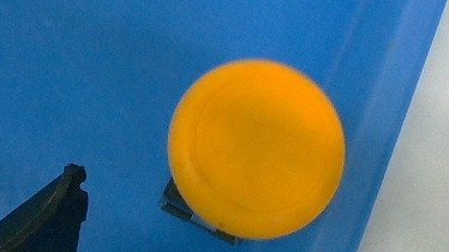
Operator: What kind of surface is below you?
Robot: It is a plain blue surface.
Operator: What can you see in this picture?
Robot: A rounded orange-yellow dome on a dark base sits on a blue surface, with part of my black gripper at the lower left and a pale strip along the right.
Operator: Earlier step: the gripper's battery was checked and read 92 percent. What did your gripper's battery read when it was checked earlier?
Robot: It read 92 percent.
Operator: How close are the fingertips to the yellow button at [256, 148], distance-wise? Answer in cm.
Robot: About 1 centimetre.
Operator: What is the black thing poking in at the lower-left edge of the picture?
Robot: Gripper
